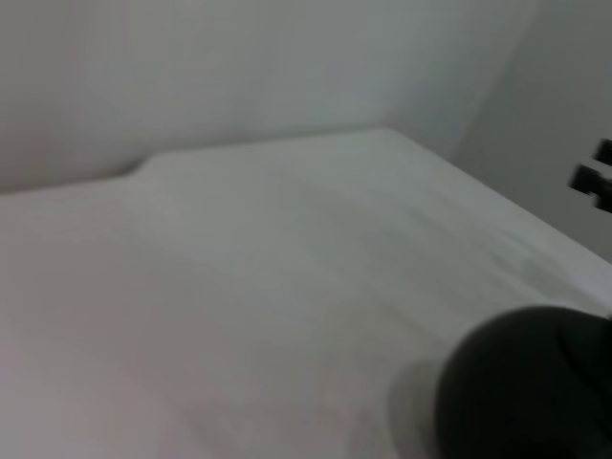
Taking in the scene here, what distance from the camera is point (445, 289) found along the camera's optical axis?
0.46 metres

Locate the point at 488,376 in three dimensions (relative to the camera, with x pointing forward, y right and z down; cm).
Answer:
(26.0, 8.3, 6.4)

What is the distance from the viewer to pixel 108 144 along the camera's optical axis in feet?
1.44

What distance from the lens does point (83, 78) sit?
0.39 m

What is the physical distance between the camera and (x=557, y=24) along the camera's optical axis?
0.82 m

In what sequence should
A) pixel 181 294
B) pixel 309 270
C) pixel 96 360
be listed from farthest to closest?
1. pixel 309 270
2. pixel 181 294
3. pixel 96 360

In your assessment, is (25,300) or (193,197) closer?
(25,300)

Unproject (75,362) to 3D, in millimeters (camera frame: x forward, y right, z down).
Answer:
(274, -105, 61)

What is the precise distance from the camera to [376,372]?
0.34 metres

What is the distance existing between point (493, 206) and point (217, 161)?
330mm

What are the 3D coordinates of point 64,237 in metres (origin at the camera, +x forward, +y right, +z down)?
(0.350, -0.140, 0.003)

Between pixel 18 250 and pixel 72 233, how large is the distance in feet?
0.12

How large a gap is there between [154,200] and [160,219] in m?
0.03

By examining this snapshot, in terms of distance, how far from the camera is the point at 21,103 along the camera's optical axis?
0.36 meters

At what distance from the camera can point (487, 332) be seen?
0.28 m

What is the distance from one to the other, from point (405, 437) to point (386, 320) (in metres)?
0.10

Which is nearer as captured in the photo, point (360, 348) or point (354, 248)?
point (360, 348)

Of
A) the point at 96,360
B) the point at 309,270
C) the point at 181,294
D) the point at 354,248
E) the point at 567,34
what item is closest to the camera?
the point at 96,360

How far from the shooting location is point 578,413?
23.5cm

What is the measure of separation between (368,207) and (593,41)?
1.606ft

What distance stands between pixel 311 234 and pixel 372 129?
1.087 ft

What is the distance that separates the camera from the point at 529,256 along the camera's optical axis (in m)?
0.57

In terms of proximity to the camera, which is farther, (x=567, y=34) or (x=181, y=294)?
(x=567, y=34)
